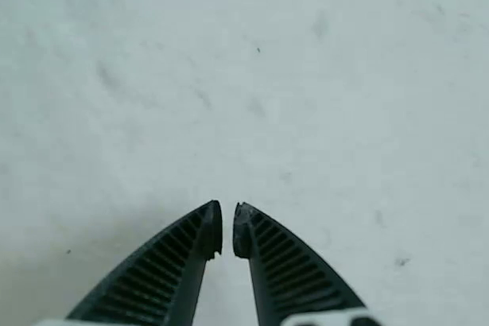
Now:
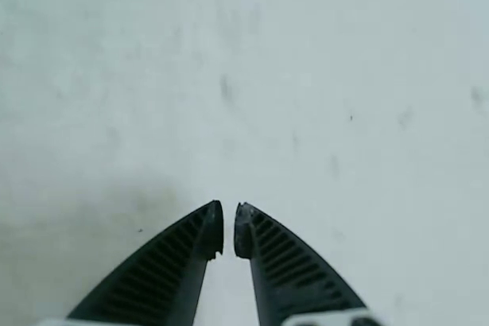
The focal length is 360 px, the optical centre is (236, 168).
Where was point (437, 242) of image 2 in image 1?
[406, 138]
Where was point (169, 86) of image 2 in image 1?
[45, 94]
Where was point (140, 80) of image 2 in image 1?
[12, 101]
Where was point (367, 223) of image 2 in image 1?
[318, 150]
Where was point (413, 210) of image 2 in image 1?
[367, 115]
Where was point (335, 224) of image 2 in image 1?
[281, 165]
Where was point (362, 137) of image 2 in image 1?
[281, 61]
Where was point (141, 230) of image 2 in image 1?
[70, 250]
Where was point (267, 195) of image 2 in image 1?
[195, 164]
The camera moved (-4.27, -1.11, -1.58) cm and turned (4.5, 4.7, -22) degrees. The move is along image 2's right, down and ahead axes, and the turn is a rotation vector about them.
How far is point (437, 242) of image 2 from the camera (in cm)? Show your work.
In image 1: (406, 138)
Lens distortion: small
Without the rotation = (406, 138) rotated by (-4.5, -4.7, 22) degrees = (366, 224)
Parallax in x = 366 - 437 = -71 px
Pixels from centre = 366 - 236 = 130 px
Depth = (focal length * move right - pixels from centre * move ahead) / parallax = (360 * (-4.27) - 130 * (-1.58)) / (-71) = (-1537.2 - (-205.4)) / (-71) = -1331.8 / (-71) = 18.8 cm
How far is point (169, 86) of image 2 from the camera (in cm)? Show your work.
In image 1: (45, 94)
Lens distortion: small
Without the rotation = (45, 94) rotated by (-4.5, -4.7, 22) degrees = (49, 47)
Parallax in x = 49 - 169 = -120 px
Pixels from centre = 49 - 236 = -187 px
Depth = (focal length * move right - pixels from centre * move ahead) / parallax = (360 * (-4.27) - (-187) * (-1.58)) / (-120) = (-1537.2 - 295.46) / (-120) = -1832.66 / (-120) = 15.3 cm
